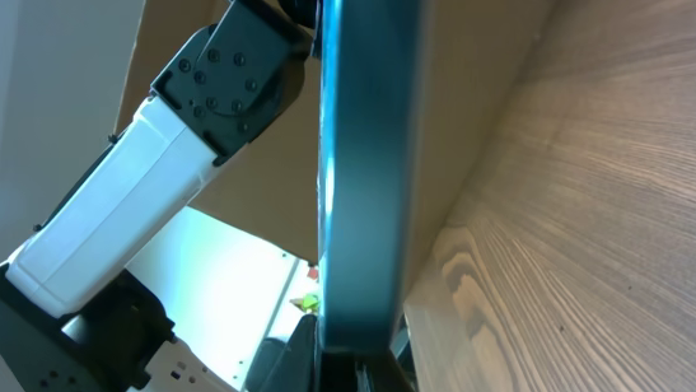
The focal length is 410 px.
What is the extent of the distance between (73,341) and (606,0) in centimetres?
72.1

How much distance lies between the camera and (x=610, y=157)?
432mm

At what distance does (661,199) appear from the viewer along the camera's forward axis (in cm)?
34.6

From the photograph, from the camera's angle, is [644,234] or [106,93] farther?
[106,93]

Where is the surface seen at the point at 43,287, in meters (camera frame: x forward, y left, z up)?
(0.275, 0.206, -0.062)

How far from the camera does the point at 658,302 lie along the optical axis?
313mm

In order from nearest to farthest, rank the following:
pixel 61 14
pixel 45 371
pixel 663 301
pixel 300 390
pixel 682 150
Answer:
pixel 300 390
pixel 45 371
pixel 663 301
pixel 682 150
pixel 61 14

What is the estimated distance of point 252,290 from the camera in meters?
2.75

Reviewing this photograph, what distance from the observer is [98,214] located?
0.838 feet

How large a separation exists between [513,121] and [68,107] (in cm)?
259.7

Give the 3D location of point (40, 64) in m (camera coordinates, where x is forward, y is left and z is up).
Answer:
(2.307, 1.785, 0.763)

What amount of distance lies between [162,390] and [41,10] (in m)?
2.75

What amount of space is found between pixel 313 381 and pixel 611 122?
0.49 metres

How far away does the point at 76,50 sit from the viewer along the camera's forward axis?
7.522 ft

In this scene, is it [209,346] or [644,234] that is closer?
[644,234]

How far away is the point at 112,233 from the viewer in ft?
0.85

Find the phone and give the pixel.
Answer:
[363,145]

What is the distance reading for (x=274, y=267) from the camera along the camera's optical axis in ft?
8.85
